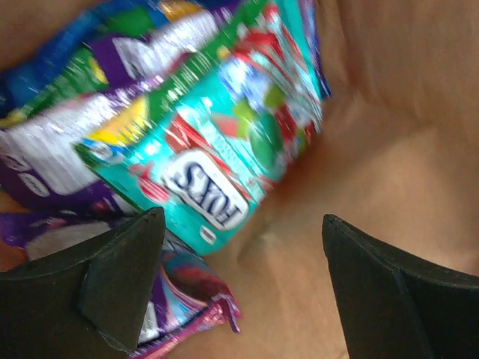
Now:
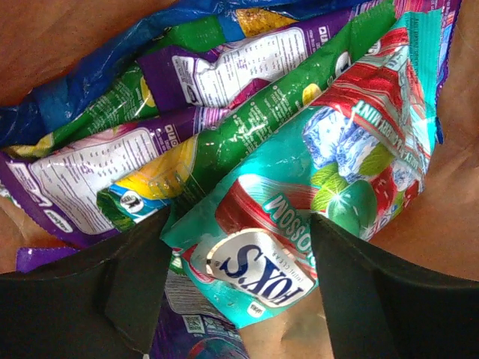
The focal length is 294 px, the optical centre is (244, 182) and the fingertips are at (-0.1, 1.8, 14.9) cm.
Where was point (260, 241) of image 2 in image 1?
[200, 158]
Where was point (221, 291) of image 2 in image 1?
[175, 212]
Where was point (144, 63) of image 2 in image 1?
[92, 48]
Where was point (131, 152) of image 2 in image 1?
[93, 114]
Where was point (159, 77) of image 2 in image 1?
[107, 58]
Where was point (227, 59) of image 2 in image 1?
[159, 39]
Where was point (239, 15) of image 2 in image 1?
[162, 5]
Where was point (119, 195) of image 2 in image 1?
[91, 146]
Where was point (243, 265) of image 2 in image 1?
[188, 177]
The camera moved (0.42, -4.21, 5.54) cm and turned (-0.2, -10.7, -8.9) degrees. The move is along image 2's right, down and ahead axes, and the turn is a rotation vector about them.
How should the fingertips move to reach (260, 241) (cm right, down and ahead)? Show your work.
Match in image 1: (200, 158)
Lens distortion: small
Without the rotation = (200, 158) rotated by (0.2, 10.7, 8.9) degrees = (259, 155)
Disparity in y = 155 - 241 = -86 px
Pixels from centre = 155 - 182 = -27 px
Depth = (focal length * move down - pixels from centre * move ahead) / disparity = (294 * (-4.21) - (-27) * 5.54) / (-86) = (-1237.74 - (-149.58)) / (-86) = -1088.16 / (-86) = 12.7 cm
Right of the camera = (x - centre x) * depth / focal length = (260 - 244) * 12.7 / 294 = 0.7 cm
Down from the camera = (y - centre y) * depth / focal length = (241 - 182) * 12.7 / 294 = 2.5 cm
Offset = (right, down, depth) - fingertips = (0.7, 2.5, 12.7) - (-0.1, 1.8, 14.9) = (0.8, 0.7, -2.2) cm
Would closing now pinch that exact spot? maybe
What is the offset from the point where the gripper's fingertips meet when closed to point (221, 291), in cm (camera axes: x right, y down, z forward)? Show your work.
Match in image 1: (175, 212)
Lens distortion: small
Without the rotation = (175, 212) rotated by (0.2, 10.7, 8.9) degrees = (227, 204)
Disparity in y = 204 - 291 = -87 px
Pixels from centre = 204 - 182 = 22 px
Depth = (focal length * move down - pixels from centre * move ahead) / disparity = (294 * (-4.21) - 22 * 5.54) / (-87) = (-1237.74 - 121.88) / (-87) = -1359.62 / (-87) = 15.6 cm
Right of the camera = (x - centre x) * depth / focal length = (221 - 244) * 15.6 / 294 = -1.2 cm
Down from the camera = (y - centre y) * depth / focal length = (291 - 182) * 15.6 / 294 = 5.8 cm
Offset = (right, down, depth) - fingertips = (-1.2, 5.8, 15.6) - (-0.1, 1.8, 14.9) = (-1.1, 4.0, 0.7) cm
Would closing now pinch that exact spot? no
